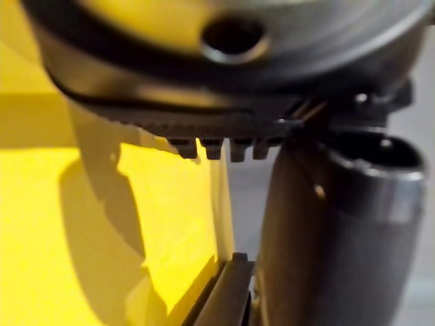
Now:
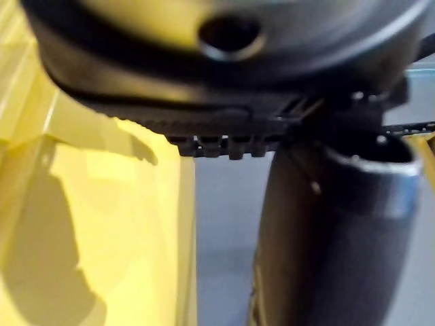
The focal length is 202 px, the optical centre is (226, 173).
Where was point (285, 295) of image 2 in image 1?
on the gripper
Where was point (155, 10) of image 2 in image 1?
moved
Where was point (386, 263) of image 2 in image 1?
moved
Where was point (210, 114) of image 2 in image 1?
on the gripper
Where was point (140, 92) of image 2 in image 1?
moved
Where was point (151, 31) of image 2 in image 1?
moved
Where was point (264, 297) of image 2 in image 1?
on the gripper
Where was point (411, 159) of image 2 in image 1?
on the gripper
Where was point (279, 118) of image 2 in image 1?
on the gripper
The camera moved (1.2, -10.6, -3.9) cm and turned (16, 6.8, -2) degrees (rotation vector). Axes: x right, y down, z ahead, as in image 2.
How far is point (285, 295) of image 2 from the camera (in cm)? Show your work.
In image 1: it moves with the camera, so can't triangulate
Estimated depth ≈ 6.4 cm
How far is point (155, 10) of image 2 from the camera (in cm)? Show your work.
In image 1: it moved, so can't triangulate
Estimated depth ≈ 3.9 cm
